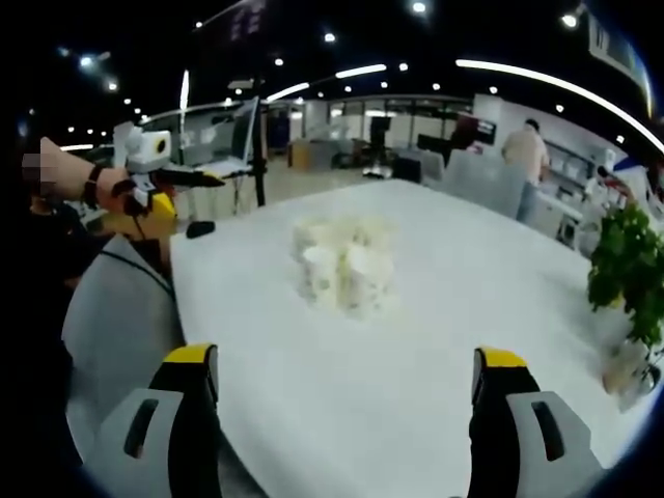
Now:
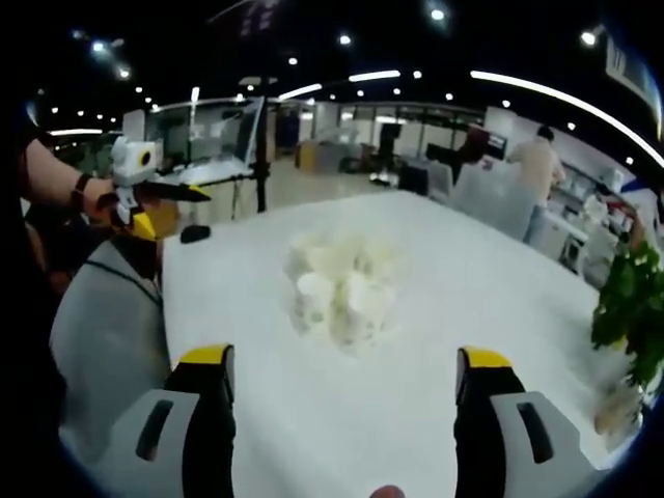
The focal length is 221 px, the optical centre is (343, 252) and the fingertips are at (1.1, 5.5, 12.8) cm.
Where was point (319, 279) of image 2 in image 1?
[322, 250]
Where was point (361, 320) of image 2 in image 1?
[365, 281]
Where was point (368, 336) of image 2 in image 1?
[373, 297]
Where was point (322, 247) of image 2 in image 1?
[323, 225]
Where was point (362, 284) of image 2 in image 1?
[363, 254]
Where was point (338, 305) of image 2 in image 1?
[342, 274]
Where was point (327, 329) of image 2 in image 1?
[333, 295]
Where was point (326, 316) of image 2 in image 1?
[332, 283]
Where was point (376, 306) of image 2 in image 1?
[378, 272]
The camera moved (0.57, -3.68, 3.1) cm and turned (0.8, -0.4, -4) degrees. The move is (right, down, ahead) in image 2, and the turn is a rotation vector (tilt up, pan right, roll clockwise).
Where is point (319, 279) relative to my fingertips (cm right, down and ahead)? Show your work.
In image 1: (322, 250)
Lens distortion: small
Without the rotation = (322, 250) rotated by (-0.8, 0.4, 4) degrees = (324, 252)
Parallax in y = 252 - 279 = -27 px
Pixels from centre = 252 - 252 = 0 px
Depth = (focal length * move down - pixels from centre * move ahead) / parallax = (221 * (-3.68) - 0 * 3.1) / (-27) = (-813.28 - 0) / (-27) = -813.28 / (-27) = 30.1 cm
Right of the camera = (x - centre x) * depth / focal length = (319 - 343) * 30.1 / 221 = -3.3 cm
Down from the camera = (y - centre y) * depth / focal length = (279 - 252) * 30.1 / 221 = 3.7 cm
Offset = (right, down, depth) - fingertips = (-3.3, 3.7, 30.1) - (1.1, 5.5, 12.8) = (-4.4, -1.8, 17.3) cm
Would closing now pinch that exact spot? no
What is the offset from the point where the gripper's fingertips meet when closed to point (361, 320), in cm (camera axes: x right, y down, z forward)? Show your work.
In image 1: (365, 281)
Lens distortion: small
Without the rotation = (365, 281) rotated by (-0.8, 0.4, 4) degrees = (364, 286)
Parallax in y = 286 - 320 = -34 px
Pixels from centre = 286 - 252 = 34 px
Depth = (focal length * move down - pixels from centre * move ahead) / parallax = (221 * (-3.68) - 34 * 3.1) / (-34) = (-813.28 - 105.4) / (-34) = -918.68 / (-34) = 27.0 cm
Right of the camera ≈ 2.3 cm
Down from the camera ≈ 8.5 cm
Offset = (right, down, depth) - fingertips = (2.3, 8.5, 27.0) - (1.1, 5.5, 12.8) = (1.2, 3.0, 14.2) cm
Would closing now pinch that exact spot? no
